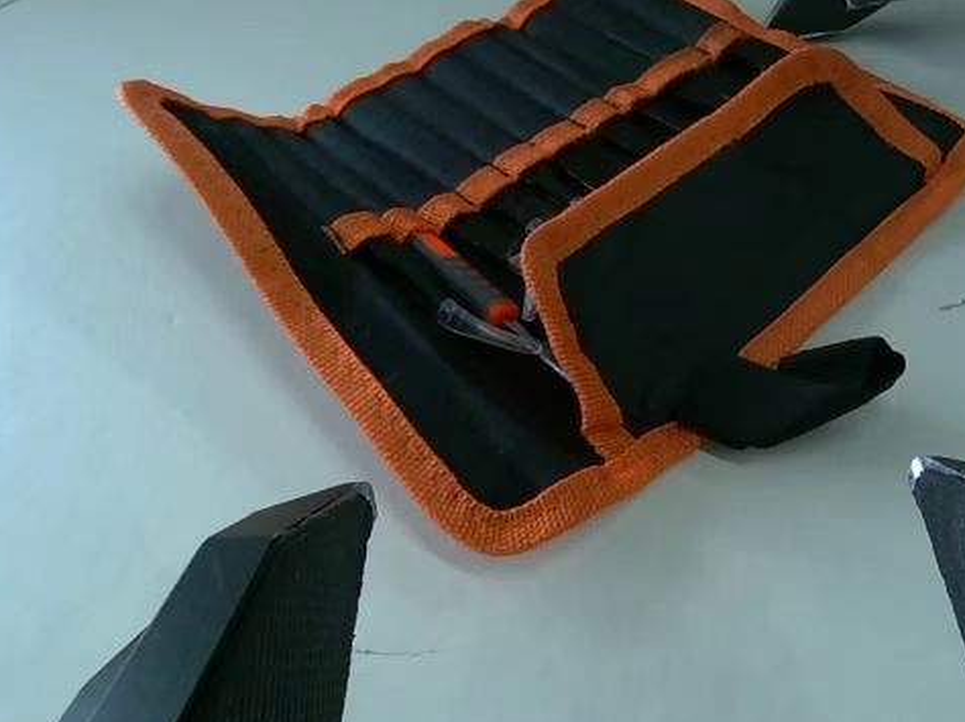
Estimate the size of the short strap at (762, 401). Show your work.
Real span ~ 5.1 cm
Edge pixels: (674, 415), (897, 380)
Span in pixels = sqrt((897 - 674)**2 + (415 - 380)**2) = 226 px
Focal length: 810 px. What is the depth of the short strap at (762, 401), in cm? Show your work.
Depth = focal length * real span / span in pixels = 810 * 5.1 / 226 = 18.3 cm
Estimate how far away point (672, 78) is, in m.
0.256
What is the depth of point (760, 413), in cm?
17.9
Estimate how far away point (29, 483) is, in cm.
17.5
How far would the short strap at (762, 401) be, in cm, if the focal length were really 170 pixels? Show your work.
Depth = focal length * real span / span in pixels = 170 * 5.1 / 226 = 3.8 cm
